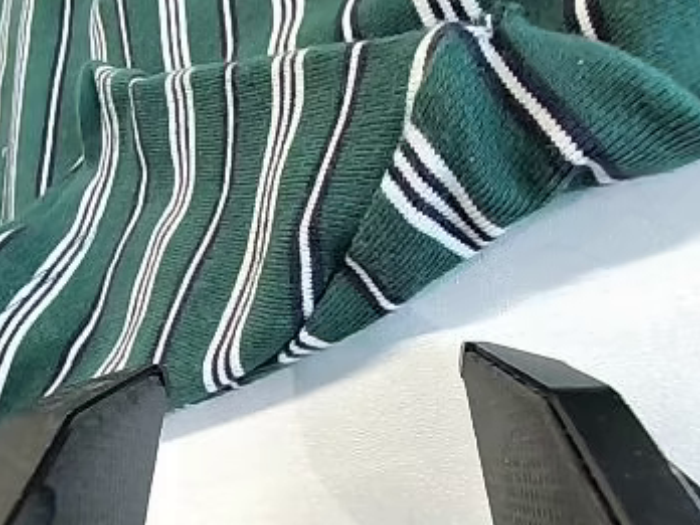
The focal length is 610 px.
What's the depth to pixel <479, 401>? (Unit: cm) 9.6 cm
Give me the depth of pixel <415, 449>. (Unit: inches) 4.8 in
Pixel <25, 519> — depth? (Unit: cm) 5.3 cm
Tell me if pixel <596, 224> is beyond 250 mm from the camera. no
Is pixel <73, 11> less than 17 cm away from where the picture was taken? no
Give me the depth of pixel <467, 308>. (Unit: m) 0.126 m
